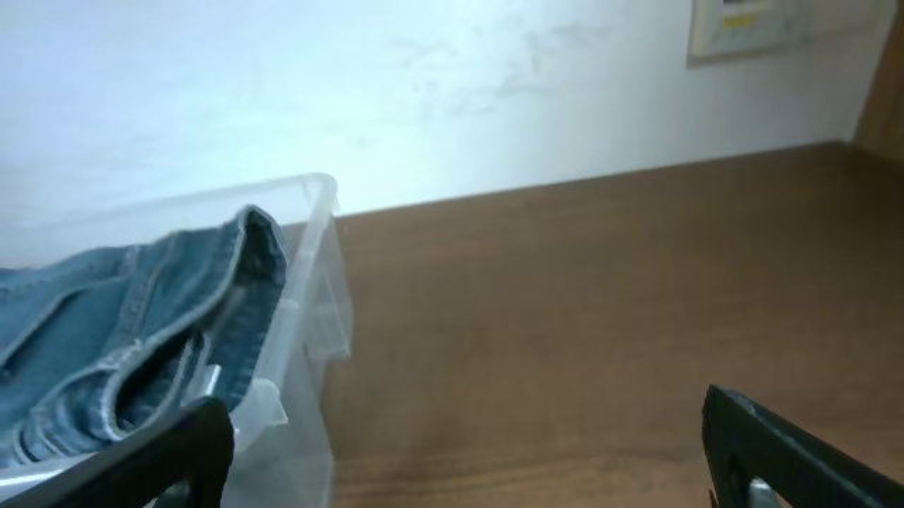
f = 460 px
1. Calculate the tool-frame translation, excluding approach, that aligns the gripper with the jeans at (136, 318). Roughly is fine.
left 19 cm, down 8 cm
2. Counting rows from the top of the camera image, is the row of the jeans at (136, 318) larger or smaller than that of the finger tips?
smaller
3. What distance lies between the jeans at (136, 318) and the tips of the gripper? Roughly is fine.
27 cm
